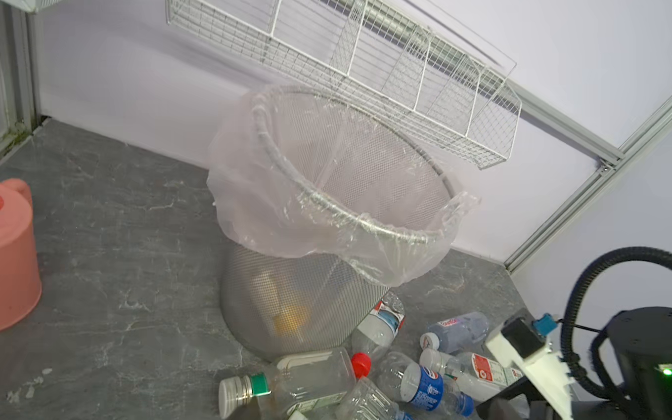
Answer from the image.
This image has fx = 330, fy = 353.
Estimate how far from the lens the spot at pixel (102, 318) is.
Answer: 16.7 inches
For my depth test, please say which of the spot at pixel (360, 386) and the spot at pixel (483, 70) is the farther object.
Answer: The spot at pixel (483, 70)
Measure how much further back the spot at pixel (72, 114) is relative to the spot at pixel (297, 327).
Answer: 9.3 inches
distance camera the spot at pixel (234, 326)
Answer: 18.2 inches
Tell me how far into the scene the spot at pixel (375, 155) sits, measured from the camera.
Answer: 20.5 inches
